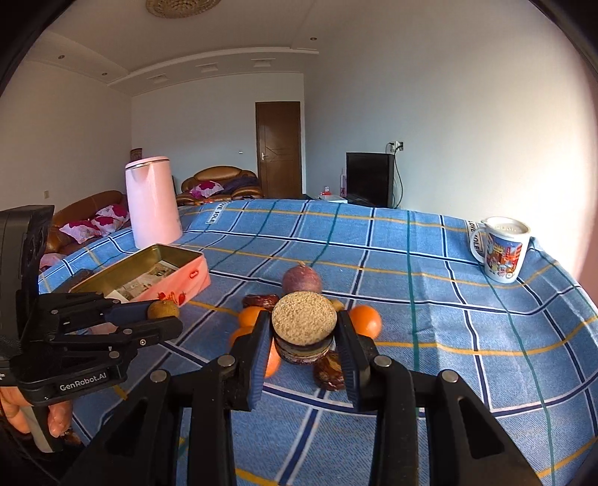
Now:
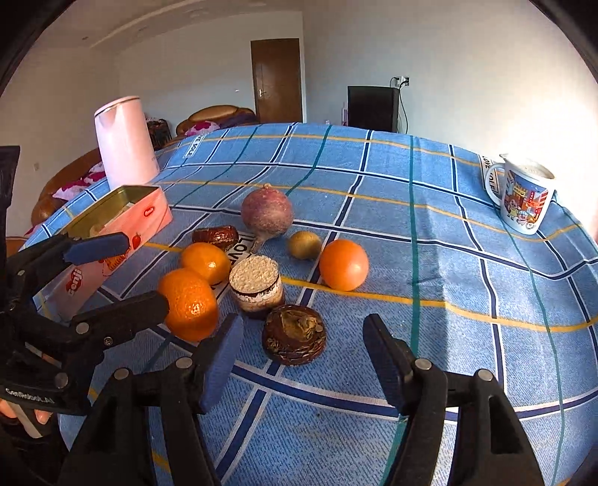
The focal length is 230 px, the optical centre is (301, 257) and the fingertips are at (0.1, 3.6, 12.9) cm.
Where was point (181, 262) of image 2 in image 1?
[241, 323]
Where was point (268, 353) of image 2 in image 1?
[319, 383]
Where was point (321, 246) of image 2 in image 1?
[345, 310]
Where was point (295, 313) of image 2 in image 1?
[336, 355]
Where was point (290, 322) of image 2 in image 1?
[334, 360]
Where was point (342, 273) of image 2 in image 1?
[364, 328]
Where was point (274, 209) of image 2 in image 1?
[310, 283]
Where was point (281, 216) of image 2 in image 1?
[315, 289]
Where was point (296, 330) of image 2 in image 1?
[338, 365]
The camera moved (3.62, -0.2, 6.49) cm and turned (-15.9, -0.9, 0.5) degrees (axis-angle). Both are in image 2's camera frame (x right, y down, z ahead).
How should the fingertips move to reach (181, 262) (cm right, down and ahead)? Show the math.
Same point in image 1: (241, 323)
Lens distortion: too large to triangulate
Depth ≈ 16.4 cm
Right of the camera ≈ -9.5 cm
Down from the camera ≈ 0.4 cm
From the fingertips = (right, down, depth) - fingertips = (-9.5, 0.4, 16.4) - (0.1, 3.6, 12.9) = (-9.6, -3.2, 3.5) cm
Between the fingers? no
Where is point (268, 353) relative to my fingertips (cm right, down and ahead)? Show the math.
Same point in image 1: (319, 383)
Lens distortion: too large to triangulate
Depth ≈ 11.9 cm
Right of the camera ≈ -1.8 cm
Down from the camera ≈ 5.3 cm
From the fingertips = (right, down, depth) - fingertips = (-1.8, 5.3, 11.9) - (0.1, 3.6, 12.9) = (-1.9, 1.7, -1.0) cm
Between the fingers? maybe
